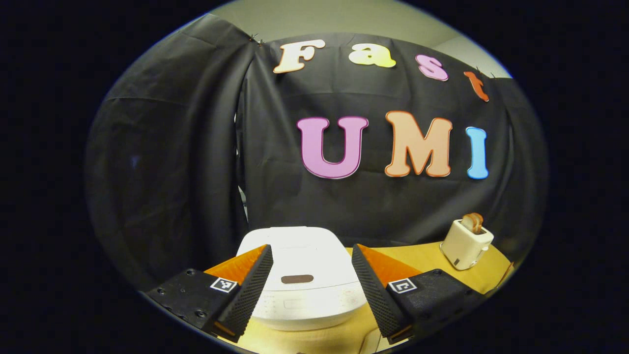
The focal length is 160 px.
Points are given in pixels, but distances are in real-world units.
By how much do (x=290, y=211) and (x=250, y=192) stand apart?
17.0cm

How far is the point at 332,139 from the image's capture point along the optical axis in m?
0.508

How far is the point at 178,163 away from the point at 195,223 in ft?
0.763

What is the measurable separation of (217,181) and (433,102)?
858 millimetres

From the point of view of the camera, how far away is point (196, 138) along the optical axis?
0.393 m

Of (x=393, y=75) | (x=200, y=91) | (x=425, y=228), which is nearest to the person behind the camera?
(x=200, y=91)

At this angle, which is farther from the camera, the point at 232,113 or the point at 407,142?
the point at 232,113

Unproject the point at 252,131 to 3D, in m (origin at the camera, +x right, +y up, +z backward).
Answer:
(-0.224, 0.203, -0.526)

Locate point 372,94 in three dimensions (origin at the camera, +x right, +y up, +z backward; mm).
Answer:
(201, 328, -437)

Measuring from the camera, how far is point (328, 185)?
1.774 feet

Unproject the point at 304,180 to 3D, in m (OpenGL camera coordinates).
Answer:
(-0.032, -0.003, -0.559)

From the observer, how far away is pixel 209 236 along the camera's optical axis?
0.448m

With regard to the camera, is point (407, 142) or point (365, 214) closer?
point (407, 142)

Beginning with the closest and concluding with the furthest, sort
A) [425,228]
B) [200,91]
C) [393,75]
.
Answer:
[200,91] < [393,75] < [425,228]

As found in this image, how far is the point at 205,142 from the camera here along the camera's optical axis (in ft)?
1.400

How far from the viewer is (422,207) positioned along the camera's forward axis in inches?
18.21

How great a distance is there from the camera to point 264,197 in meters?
0.566

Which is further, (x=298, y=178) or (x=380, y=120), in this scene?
(x=298, y=178)

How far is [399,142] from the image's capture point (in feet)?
1.460

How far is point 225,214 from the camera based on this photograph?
20.56 inches

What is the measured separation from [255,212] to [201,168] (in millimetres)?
280

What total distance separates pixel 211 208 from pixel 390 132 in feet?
2.226

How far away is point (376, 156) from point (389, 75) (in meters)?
0.361
